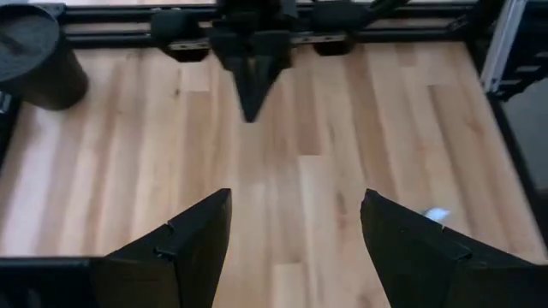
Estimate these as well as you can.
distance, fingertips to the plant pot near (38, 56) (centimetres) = 41
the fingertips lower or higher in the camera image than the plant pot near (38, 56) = lower
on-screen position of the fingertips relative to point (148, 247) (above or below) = above
